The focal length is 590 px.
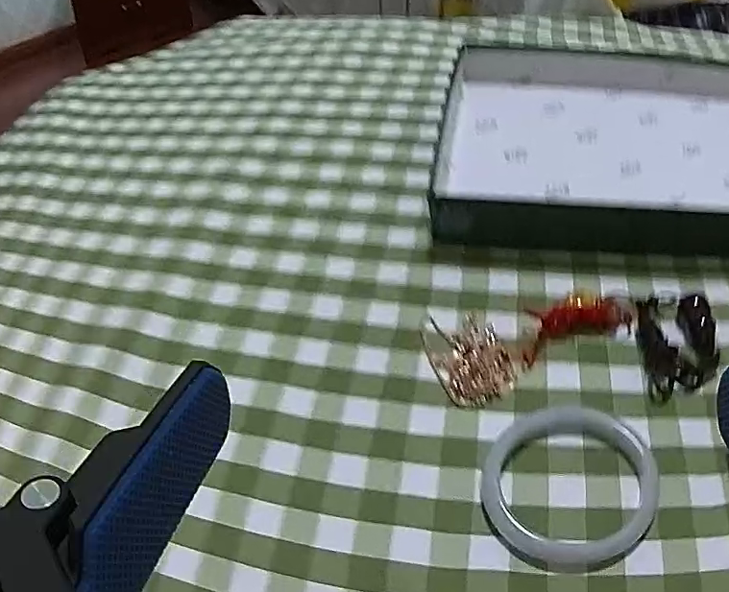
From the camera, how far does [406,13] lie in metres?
0.887

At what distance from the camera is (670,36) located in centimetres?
55.1

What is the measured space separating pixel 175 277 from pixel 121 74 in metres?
0.339

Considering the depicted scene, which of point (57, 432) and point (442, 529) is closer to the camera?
point (442, 529)

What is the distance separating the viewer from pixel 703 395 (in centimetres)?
23.3

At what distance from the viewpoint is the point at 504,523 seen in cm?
20.3

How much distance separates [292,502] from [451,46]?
0.441 m

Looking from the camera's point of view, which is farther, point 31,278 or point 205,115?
point 205,115

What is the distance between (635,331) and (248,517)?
0.195m

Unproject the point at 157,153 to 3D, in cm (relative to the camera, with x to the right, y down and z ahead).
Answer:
(-16.2, -10.2, 42.6)

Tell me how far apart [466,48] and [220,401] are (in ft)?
1.325

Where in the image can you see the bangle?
(569, 487)

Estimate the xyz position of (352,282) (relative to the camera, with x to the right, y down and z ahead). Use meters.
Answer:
(-0.006, -0.007, 0.311)

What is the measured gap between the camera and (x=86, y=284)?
0.330m

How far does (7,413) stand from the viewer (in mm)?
265

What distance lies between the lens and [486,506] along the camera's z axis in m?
0.212

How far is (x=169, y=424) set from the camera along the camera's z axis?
0.099 meters

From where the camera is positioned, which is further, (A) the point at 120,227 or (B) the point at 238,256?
(A) the point at 120,227
